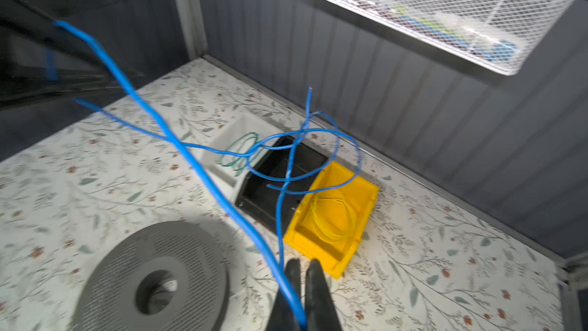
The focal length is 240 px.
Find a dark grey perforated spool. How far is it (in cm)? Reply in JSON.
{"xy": [124, 324], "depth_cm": 32.9}
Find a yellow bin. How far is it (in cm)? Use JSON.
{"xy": [323, 232], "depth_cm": 50.4}
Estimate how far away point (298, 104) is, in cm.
78.5
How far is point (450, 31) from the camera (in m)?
0.365
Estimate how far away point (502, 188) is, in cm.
55.6
